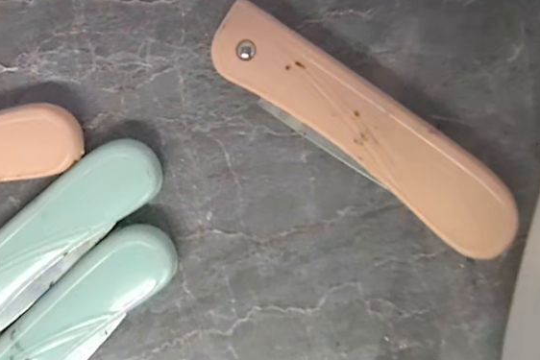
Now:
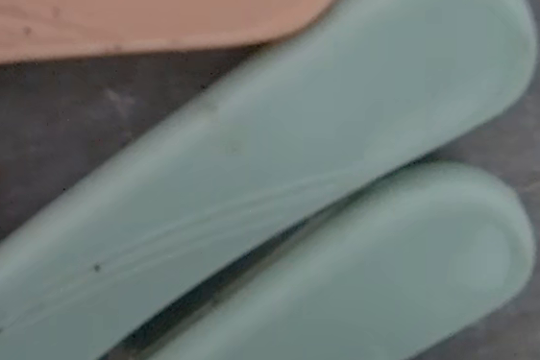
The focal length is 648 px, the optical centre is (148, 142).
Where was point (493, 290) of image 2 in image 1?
[157, 279]
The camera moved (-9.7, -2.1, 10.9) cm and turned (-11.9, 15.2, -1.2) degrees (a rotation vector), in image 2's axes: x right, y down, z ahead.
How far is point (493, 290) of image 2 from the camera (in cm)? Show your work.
Match in image 1: (157, 279)
Lens distortion: small, but non-square pixels can throw off triangulation
Depth by eye ≈ 8.7 cm
